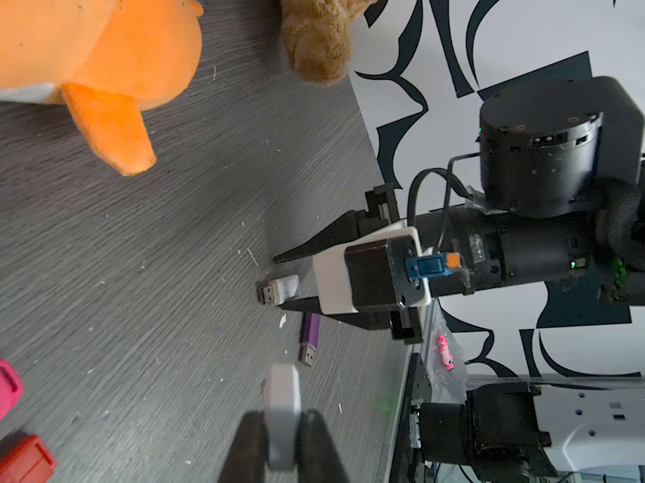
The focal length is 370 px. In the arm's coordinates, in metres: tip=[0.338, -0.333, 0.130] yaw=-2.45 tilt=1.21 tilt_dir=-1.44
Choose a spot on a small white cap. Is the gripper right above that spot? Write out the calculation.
Small white cap: at (281, 395)
Spot straight below the gripper: (55, 428)
Gap right in the image ≈ -0.007 m, after correcting for the viewing angle (in raw pixels, the point is right of the landing spot)
Gap up in the image ≈ 0.009 m
Image right, in the arm's axes = (cos(yaw), sin(yaw)) = (cos(-2.45), sin(-2.45)) = (-0.770, -0.638)
Image up, in the arm's axes = (-sin(yaw), cos(yaw)) = (0.638, -0.770)
Move = gap right × image right + gap up × image up = -0.007 × (-0.770, -0.638) + 0.009 × (0.638, -0.770) = (0.011, -0.002) m
Goal = tip + move = (0.338, -0.333) + (0.011, -0.002) = (0.349, -0.335) m
Distance to move = √(0.011² + (-0.002)²) = 0.011 m
Lined up (within 0.02 m)? 0.011 < 0.02, so yes
